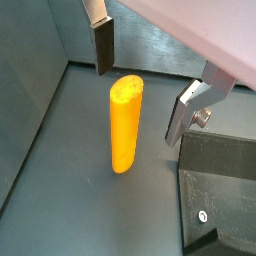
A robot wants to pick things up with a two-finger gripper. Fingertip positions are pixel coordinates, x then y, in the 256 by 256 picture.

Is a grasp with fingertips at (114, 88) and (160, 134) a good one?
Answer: Yes

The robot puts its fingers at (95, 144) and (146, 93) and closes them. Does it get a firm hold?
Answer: Yes

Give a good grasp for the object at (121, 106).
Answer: [[104, 97], [149, 142]]

